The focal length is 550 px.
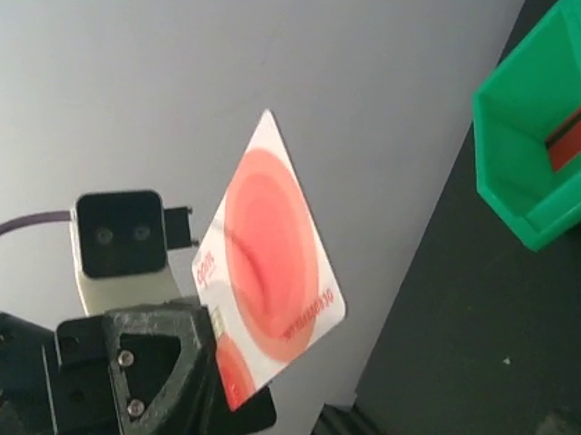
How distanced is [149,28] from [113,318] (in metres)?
0.554

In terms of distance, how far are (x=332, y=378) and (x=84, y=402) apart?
55.3 centimetres

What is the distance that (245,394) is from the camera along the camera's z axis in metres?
0.158

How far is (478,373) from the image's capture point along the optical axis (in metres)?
0.480

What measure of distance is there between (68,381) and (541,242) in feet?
1.199

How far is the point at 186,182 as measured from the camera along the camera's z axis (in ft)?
2.303

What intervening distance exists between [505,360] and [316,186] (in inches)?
14.15

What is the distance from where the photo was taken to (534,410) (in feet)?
1.315

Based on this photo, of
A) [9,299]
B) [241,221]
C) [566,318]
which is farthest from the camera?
[9,299]

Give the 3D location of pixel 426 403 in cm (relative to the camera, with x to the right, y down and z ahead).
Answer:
(13.4, 18.4, 53.3)

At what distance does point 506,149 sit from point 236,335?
41.7 cm

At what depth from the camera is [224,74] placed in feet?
2.345

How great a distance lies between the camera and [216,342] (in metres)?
0.178

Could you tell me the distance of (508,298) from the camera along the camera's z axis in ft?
1.610

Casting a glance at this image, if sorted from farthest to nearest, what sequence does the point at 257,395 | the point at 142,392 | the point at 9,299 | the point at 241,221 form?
the point at 9,299 > the point at 257,395 > the point at 142,392 > the point at 241,221

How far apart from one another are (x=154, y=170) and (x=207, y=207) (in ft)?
0.270

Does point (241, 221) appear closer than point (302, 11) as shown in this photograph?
Yes

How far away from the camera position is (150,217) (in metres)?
0.265

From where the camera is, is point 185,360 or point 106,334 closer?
point 185,360

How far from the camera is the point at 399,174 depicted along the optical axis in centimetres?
76.8

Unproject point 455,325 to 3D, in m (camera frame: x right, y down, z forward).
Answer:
(0.165, 0.109, 0.548)

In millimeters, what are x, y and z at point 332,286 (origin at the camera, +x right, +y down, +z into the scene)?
(8, 14, 110)

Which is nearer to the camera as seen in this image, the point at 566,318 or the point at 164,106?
the point at 566,318
